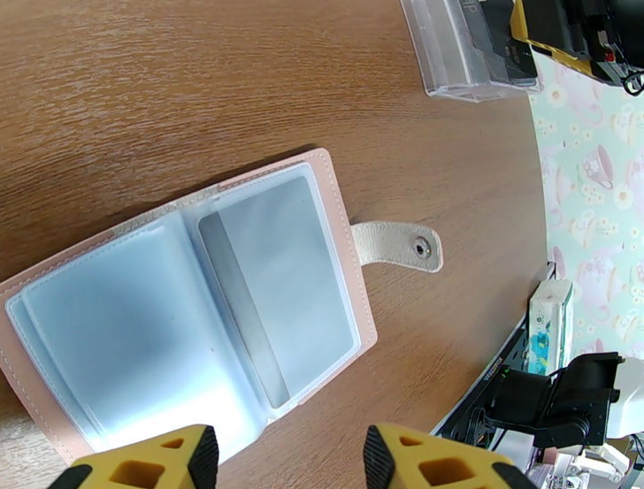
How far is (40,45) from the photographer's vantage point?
8.5cm

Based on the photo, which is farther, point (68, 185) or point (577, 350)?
point (577, 350)

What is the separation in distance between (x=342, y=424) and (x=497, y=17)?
304mm

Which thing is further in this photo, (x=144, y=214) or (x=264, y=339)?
(x=264, y=339)

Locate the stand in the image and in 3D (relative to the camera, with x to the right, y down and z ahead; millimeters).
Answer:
(441,34), at (97, -164, 243)

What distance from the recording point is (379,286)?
0.199m

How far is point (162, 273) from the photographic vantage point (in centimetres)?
11.6

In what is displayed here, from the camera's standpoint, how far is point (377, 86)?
0.649 feet

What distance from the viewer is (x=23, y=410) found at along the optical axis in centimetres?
8.4

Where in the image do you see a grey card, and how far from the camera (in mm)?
(278, 282), 149 mm

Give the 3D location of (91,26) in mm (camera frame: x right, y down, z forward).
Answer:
(-83, -82, 98)

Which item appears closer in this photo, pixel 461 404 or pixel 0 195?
pixel 0 195

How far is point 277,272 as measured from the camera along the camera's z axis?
0.489 feet

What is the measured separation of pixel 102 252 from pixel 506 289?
0.338 metres

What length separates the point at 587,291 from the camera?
476 mm

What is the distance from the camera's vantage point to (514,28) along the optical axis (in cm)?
20.5

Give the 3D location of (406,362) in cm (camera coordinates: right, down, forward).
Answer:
(5.3, 7.3, 21.9)

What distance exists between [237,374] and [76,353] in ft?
0.209

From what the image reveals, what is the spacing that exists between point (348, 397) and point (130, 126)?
0.540ft
